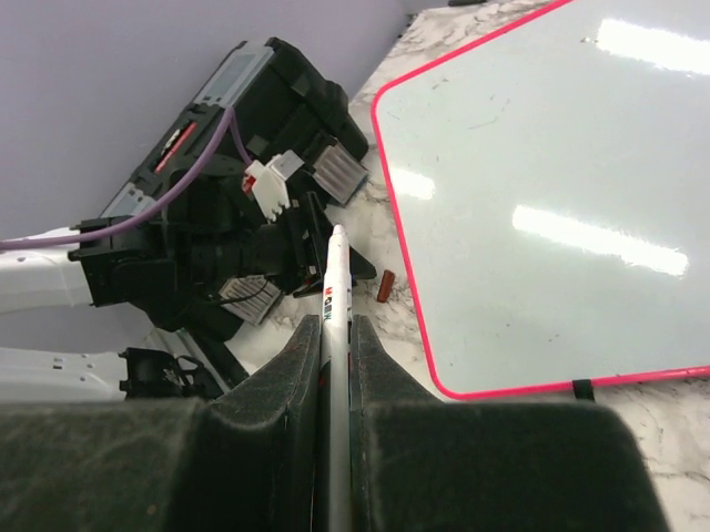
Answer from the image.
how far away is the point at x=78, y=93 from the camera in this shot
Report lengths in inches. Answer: about 23.7 inches
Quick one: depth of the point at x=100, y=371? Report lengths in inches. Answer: about 18.2 inches
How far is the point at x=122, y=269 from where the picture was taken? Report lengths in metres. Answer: about 0.378 metres
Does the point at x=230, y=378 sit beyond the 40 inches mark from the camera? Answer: no
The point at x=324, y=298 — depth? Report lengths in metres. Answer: about 0.149 metres
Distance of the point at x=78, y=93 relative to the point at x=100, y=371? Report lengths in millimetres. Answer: about 399 millimetres
